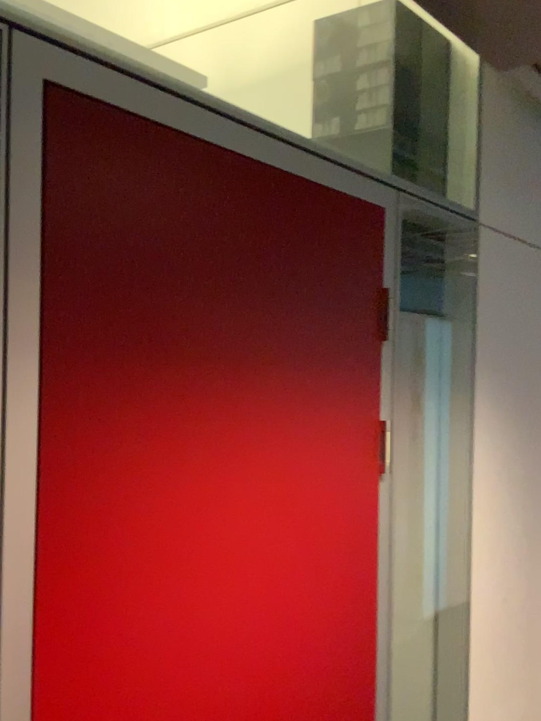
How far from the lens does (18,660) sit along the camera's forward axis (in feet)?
3.38

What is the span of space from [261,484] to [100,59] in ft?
2.53

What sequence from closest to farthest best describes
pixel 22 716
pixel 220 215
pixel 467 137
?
1. pixel 22 716
2. pixel 220 215
3. pixel 467 137

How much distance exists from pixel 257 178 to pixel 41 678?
901 millimetres

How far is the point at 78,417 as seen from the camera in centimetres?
110

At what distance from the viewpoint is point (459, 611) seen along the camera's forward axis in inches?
88.6

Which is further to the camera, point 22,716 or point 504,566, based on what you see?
point 504,566

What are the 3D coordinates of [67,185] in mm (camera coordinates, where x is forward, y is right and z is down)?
(1079, -278, -238)

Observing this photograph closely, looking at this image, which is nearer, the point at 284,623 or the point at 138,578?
the point at 138,578

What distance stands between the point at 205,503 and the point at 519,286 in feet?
5.36

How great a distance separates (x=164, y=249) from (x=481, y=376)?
133cm

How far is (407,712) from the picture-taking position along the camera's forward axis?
2166mm

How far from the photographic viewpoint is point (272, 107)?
9.18 ft

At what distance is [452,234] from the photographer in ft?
7.47

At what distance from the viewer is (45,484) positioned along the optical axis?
1.06 metres

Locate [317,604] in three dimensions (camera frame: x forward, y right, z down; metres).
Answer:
(1.61, 0.10, 0.50)

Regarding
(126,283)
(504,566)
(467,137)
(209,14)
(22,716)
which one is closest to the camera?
(22,716)

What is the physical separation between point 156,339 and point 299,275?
417 millimetres

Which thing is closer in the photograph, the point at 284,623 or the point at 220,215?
the point at 220,215

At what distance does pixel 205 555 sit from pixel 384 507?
0.68m

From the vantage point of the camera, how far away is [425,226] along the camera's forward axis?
2.22 meters

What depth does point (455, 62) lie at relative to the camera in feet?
7.48

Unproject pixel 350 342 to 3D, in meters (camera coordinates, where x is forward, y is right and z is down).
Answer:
(1.71, 0.17, -0.04)
